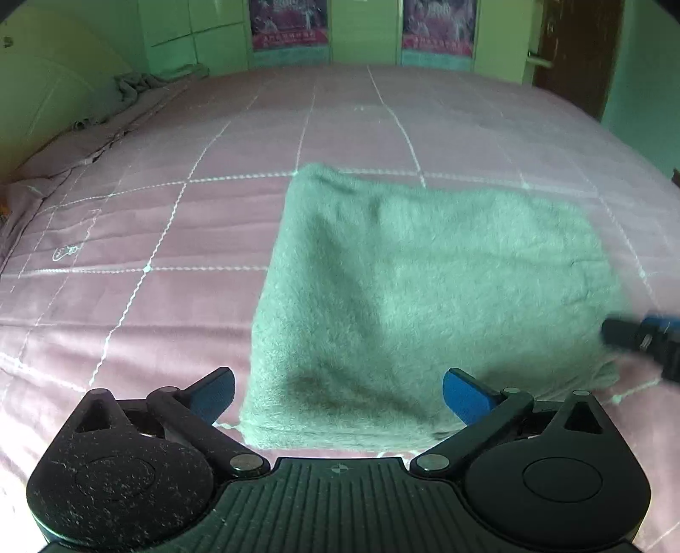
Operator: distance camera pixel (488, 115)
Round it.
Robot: Its depth is about 0.57 meters.
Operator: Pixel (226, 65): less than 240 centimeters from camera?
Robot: yes
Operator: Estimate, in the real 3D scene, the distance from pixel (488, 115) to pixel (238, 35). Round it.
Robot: It's about 1.36 meters.
